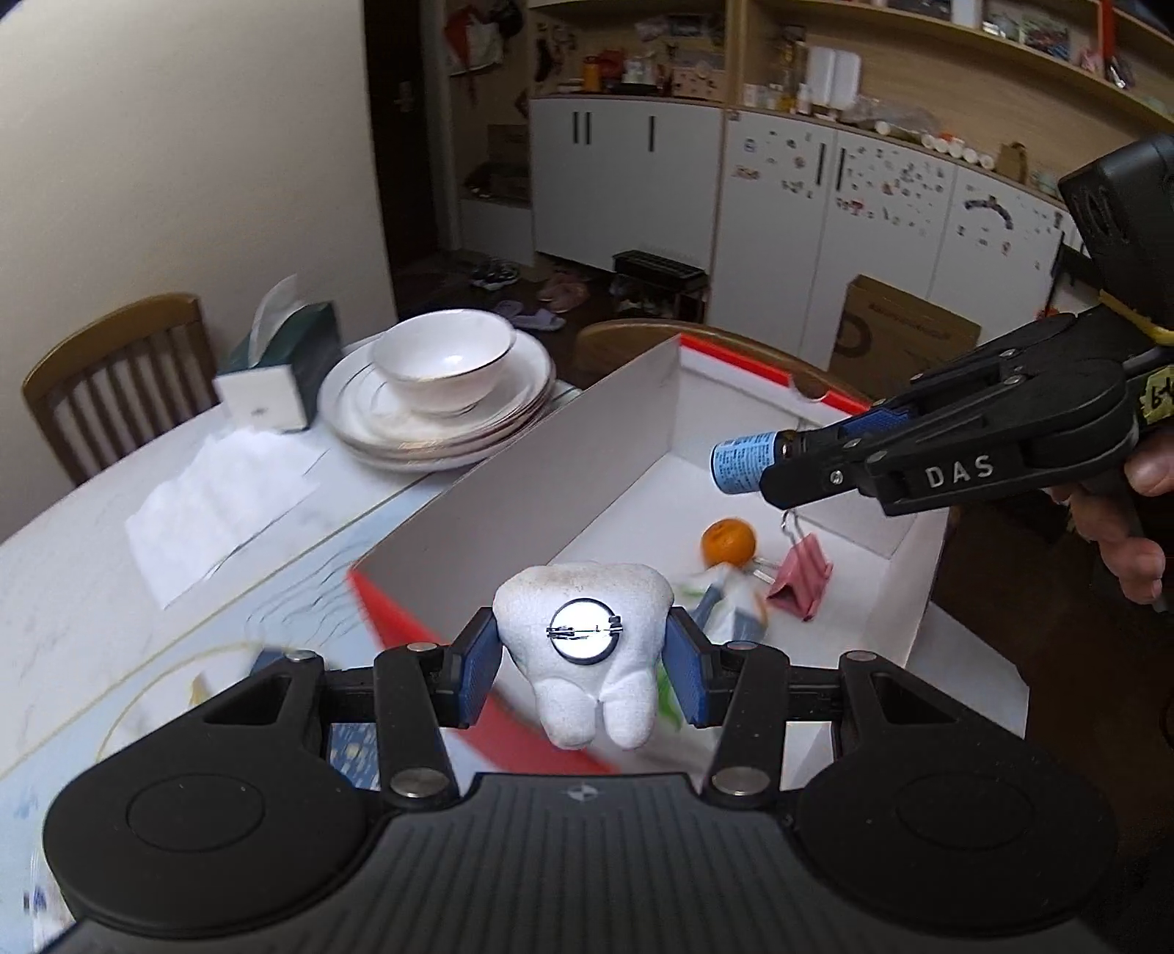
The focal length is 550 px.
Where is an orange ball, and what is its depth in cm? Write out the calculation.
Position in the image: (728, 541)
Endpoints: (700, 543), (756, 543)
Apparent size = 756 - 700 = 56 px
Real size: about 3.7 cm
Distance = focal length * real size / apparent size = 550 * 3.7 / 56 = 36.3 cm
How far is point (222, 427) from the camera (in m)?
0.482
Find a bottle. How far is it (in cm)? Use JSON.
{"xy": [745, 462], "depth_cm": 22.0}
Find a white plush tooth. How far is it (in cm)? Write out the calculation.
Position in the image: (583, 598)
Endpoints: (511, 655), (659, 655)
Apparent size = 659 - 511 = 148 px
Real size: about 3.6 cm
Distance = focal length * real size / apparent size = 550 * 3.6 / 148 = 13.4 cm
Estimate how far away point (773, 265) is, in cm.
175.5
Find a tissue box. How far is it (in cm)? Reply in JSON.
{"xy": [275, 367], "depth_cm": 42.8}
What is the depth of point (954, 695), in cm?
27.6
